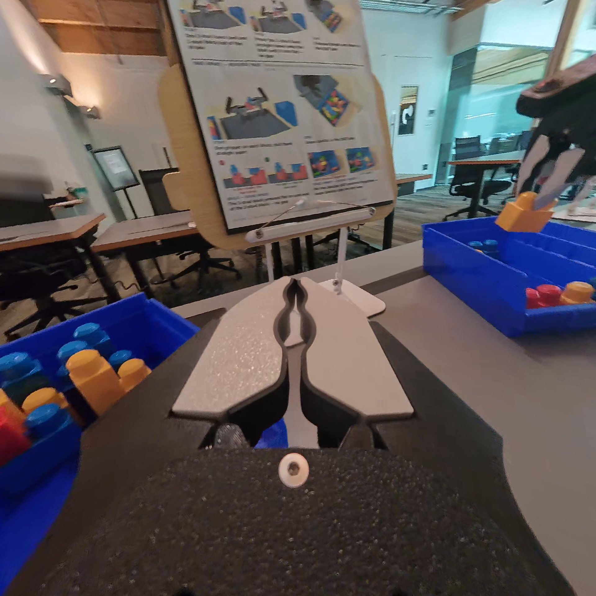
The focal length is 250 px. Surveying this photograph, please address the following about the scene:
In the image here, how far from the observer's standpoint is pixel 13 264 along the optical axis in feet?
4.118

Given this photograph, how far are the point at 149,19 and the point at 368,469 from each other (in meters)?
6.806

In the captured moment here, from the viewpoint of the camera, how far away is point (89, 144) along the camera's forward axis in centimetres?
475.1

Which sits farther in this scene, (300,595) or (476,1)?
(476,1)

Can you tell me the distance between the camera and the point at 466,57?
4.707 m

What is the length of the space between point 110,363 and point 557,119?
0.661 m

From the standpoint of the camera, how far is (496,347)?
345 mm

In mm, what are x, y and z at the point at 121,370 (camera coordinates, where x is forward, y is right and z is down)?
(288, -203, 84)

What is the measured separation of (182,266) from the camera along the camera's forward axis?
292.3 cm

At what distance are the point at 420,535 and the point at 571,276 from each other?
0.610 meters

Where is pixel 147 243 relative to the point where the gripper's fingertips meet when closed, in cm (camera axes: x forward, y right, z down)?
(137.4, -91.0, -32.1)

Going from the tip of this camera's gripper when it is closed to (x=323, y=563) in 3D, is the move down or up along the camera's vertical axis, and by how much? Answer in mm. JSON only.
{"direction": "down", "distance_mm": 50}

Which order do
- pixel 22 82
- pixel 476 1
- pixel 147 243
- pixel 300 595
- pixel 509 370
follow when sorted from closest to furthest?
pixel 300 595
pixel 509 370
pixel 147 243
pixel 22 82
pixel 476 1

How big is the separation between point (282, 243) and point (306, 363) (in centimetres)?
337.3

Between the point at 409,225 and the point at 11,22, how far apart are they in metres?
5.336

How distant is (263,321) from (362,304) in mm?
398

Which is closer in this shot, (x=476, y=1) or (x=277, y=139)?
(x=277, y=139)

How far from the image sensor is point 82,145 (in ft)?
13.031

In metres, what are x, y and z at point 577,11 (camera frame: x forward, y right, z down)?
(3.329, 3.717, -3.808)

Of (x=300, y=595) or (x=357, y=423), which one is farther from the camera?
(x=357, y=423)

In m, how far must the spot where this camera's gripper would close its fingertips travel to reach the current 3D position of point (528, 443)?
0.276

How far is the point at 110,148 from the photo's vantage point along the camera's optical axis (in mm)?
2064

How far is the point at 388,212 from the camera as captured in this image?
1.427ft

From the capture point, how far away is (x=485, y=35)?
4.346m

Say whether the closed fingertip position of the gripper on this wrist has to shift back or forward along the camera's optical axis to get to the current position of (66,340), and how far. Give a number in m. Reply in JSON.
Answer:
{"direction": "forward", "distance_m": 0.172}

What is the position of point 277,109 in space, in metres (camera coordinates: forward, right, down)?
(0.353, -0.029, -0.266)

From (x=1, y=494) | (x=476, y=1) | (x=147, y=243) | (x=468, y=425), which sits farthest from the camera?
(x=476, y=1)
